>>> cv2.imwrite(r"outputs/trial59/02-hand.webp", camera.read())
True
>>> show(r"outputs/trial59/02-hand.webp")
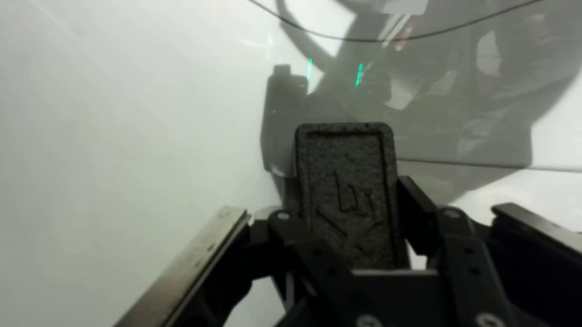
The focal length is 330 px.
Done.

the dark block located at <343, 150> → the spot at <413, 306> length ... 91mm
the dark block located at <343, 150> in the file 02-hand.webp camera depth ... 165mm
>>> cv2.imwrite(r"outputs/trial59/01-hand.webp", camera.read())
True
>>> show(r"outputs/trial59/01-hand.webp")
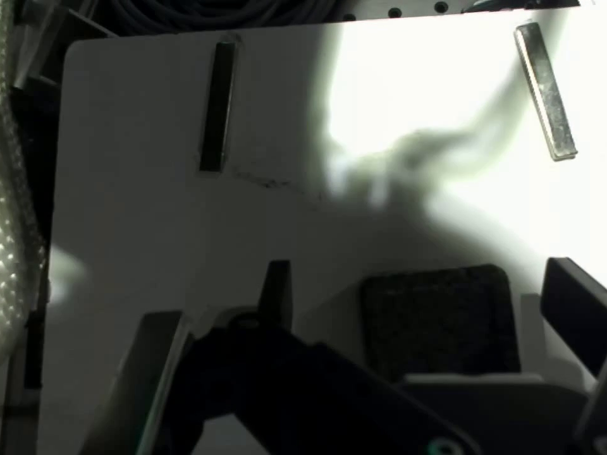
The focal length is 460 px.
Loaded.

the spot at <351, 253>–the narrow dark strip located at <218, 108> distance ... 87mm
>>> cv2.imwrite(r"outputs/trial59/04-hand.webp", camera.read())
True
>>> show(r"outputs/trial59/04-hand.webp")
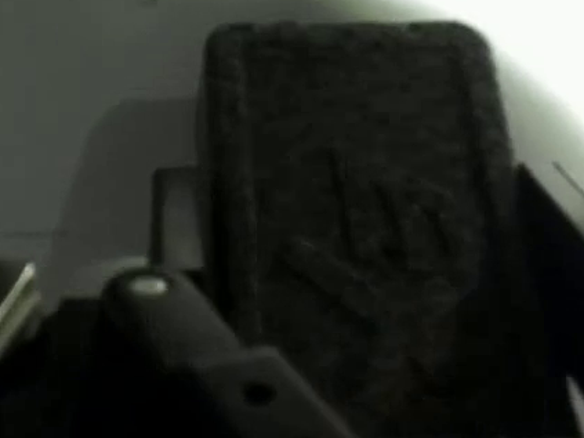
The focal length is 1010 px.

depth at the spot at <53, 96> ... 198mm
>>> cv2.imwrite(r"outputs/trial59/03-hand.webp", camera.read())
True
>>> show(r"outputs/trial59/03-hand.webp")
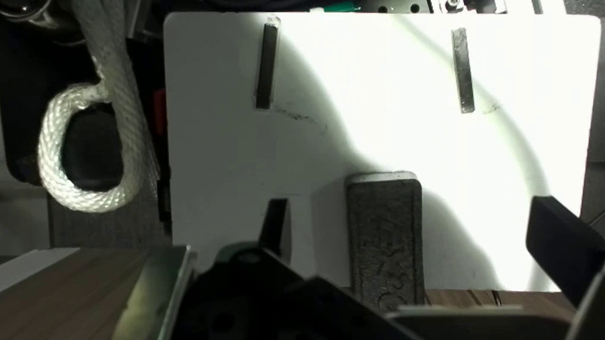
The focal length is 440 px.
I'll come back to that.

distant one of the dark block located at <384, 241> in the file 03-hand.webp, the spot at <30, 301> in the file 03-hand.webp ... the spot at <30, 301> in the file 03-hand.webp
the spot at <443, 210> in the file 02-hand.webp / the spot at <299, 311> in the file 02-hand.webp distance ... 74mm
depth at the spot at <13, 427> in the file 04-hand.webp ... 112mm
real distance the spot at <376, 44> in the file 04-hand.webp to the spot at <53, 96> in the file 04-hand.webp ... 67mm
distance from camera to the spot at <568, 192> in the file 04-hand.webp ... 156mm
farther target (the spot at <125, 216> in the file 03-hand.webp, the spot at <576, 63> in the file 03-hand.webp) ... the spot at <125, 216> in the file 03-hand.webp
